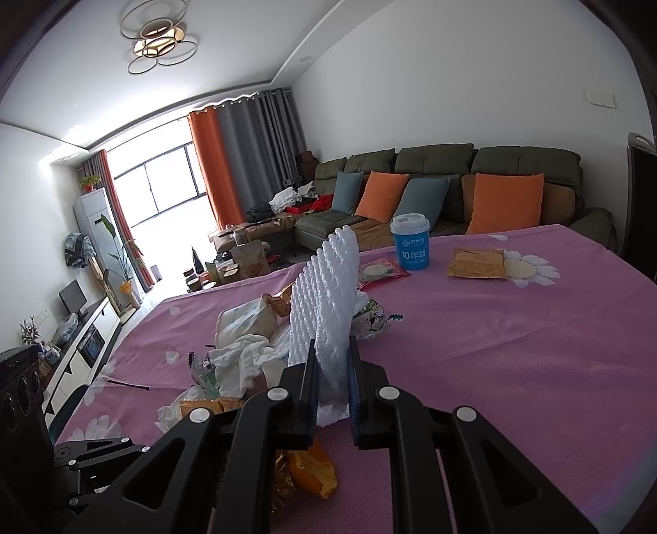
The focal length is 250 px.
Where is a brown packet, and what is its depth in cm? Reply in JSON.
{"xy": [476, 263], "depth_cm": 32.0}
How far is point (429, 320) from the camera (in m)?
0.262
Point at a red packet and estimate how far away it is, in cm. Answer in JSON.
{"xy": [381, 270], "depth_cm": 37.9}
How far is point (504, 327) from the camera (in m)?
0.216
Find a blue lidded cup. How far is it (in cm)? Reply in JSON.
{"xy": [410, 242], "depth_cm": 35.3}
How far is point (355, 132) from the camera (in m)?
2.438
